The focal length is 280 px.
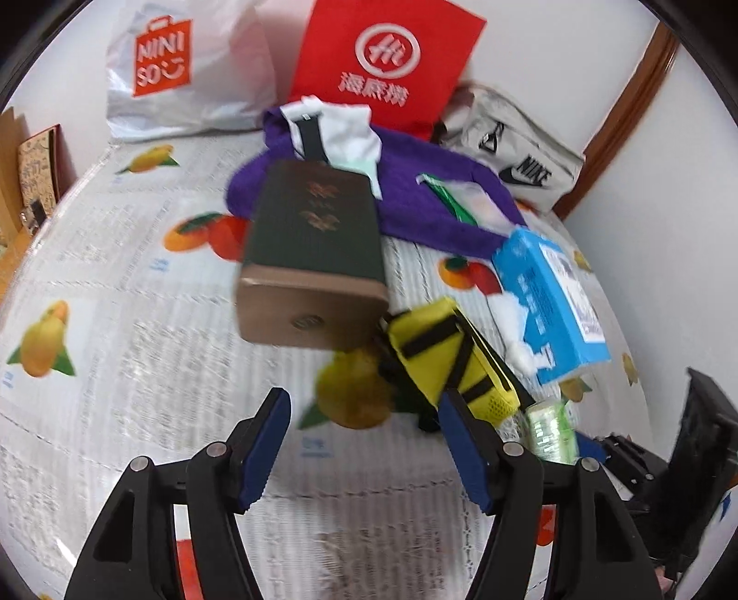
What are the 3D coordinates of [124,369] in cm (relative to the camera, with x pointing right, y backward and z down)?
(-14.7, -12.5, 3.0)

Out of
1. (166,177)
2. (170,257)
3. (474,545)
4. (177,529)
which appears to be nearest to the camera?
(177,529)

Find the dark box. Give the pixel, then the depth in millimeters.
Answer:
(313, 258), 136 millimeters

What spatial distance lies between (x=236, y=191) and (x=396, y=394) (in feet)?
0.643

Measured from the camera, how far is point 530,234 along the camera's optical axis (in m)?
0.251

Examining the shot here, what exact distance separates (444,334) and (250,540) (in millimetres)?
180

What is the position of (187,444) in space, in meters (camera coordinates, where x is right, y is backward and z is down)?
(-0.096, -0.121, 0.067)

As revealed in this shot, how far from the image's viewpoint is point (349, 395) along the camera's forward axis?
0.558ft

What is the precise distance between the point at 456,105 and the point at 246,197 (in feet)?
1.306

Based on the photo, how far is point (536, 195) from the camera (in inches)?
17.36

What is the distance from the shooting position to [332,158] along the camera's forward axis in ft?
0.835

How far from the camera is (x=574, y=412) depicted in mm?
224

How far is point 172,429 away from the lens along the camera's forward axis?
0.122 m

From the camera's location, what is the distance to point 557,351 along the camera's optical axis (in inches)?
8.13

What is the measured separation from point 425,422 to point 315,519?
9.2 centimetres

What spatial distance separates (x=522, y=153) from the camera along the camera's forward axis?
0.372 meters

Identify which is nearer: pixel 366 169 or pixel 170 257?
pixel 170 257

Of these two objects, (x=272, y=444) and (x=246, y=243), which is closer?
(x=272, y=444)
